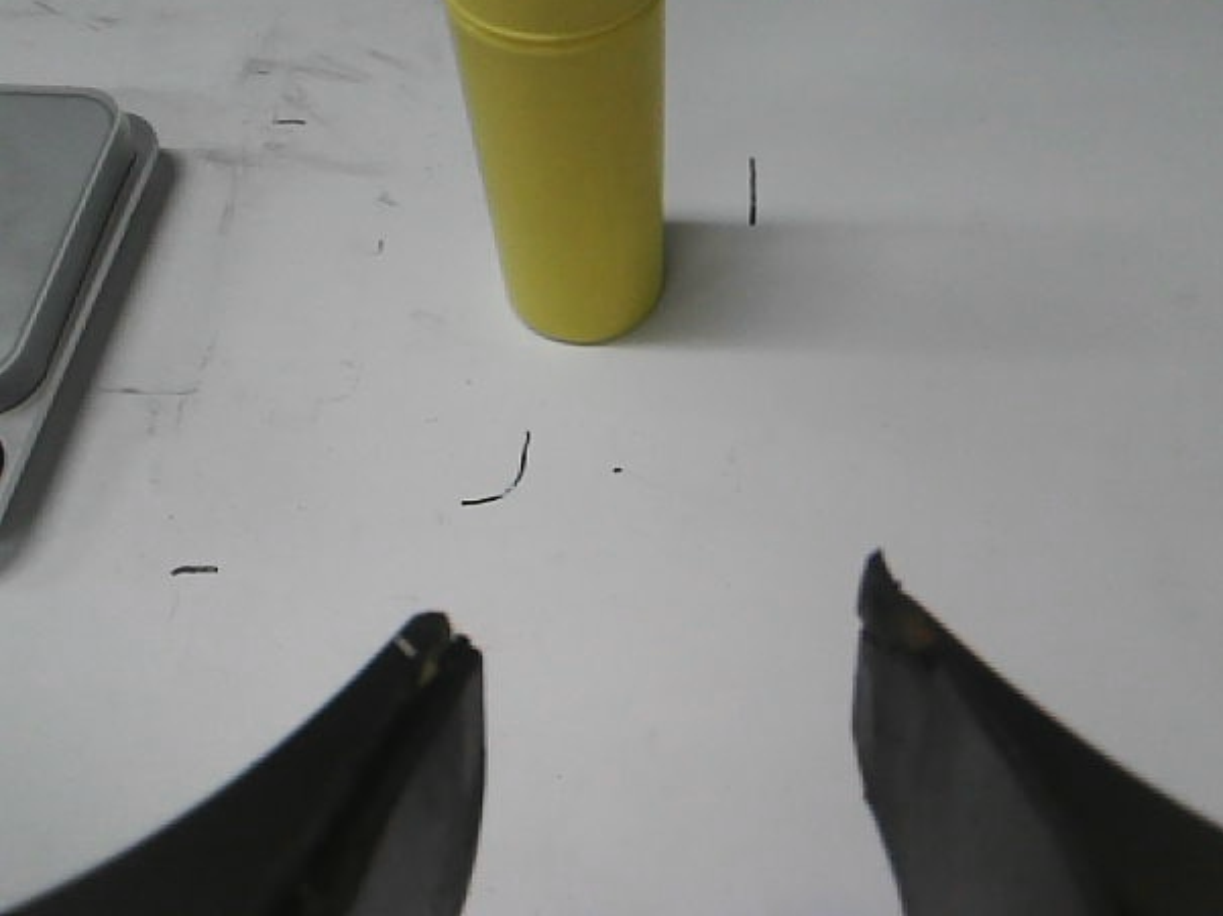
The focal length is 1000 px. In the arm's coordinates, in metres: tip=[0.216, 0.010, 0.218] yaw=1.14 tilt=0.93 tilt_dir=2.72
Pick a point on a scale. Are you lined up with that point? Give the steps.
Scale: pixel (76, 157)
Going straight down, the gripper lands at: (681, 899)
Offset right in the picture ≈ -0.223 m
Offset up in the picture ≈ 0.255 m
Picture right, in the arm's axes = (cos(yaw), sin(yaw)) = (cos(1.14), sin(1.14)) = (0.418, 0.909)
Picture up, in the arm's axes = (-sin(yaw), cos(yaw)) = (-0.909, 0.418)
Move = offset right · picture right + offset up · picture up = -0.223 · (0.418, 0.909) + 0.255 · (-0.909, 0.418) = (-0.325, -0.096) m
Target = tip + move = (0.216, 0.010) + (-0.325, -0.096) = (-0.109, -0.086) m
Length of the move = √((-0.325)² + (-0.096)²) = 0.339 m
Lined up (within 0.02 m)? 0.339 ≥ 0.02, so no
